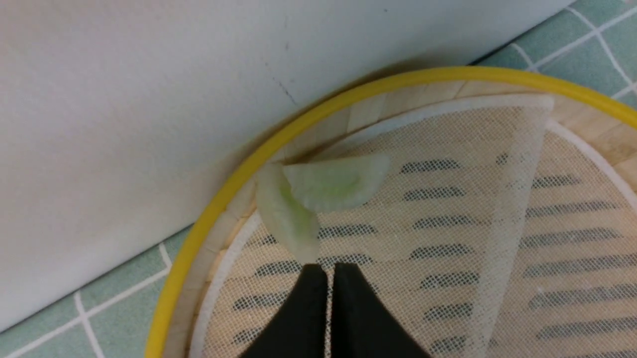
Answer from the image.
In this image, the depth of the point at (400, 106) is roughly 213 mm.
From the viewpoint of this photo, the point at (306, 215) is 204 mm away.
The picture puts the point at (346, 256) at a depth of 204 mm.
Seen from the camera, the point at (418, 218) lies at a depth of 212 mm.
Along the camera's viewing axis, the point at (478, 149) is 215 mm out.
Measured in 3D, the distance from the point at (346, 256) to the point at (418, 218) is 39 mm.
